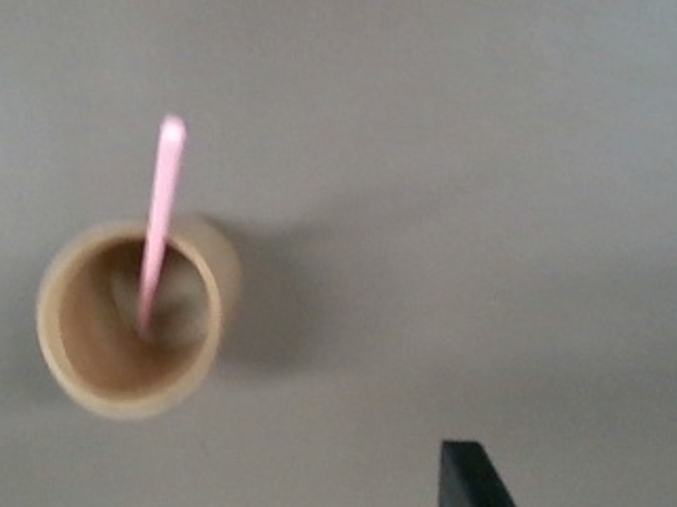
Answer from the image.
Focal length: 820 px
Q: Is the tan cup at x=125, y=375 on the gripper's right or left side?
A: Left for the tan cup at x=125, y=375.
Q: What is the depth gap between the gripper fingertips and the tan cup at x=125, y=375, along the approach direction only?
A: Roughly 22.8 cm ahead of the tips.
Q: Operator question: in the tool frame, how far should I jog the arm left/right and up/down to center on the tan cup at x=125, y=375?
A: It's 5.5 cm left and 7.1 cm down in the gripper's frame.
